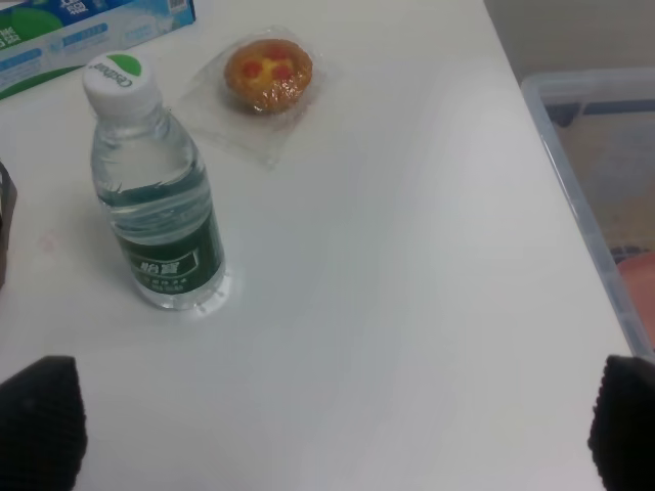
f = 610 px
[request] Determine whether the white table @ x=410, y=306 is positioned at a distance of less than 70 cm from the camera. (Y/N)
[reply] Y
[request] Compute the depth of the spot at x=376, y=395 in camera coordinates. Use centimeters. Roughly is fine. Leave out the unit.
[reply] 39
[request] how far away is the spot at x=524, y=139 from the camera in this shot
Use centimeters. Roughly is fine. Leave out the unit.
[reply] 52
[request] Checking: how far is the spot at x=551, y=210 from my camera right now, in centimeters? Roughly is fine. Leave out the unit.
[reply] 47
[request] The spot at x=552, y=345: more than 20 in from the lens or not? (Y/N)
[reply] N
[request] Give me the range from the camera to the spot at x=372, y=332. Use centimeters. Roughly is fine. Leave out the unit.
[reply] 41
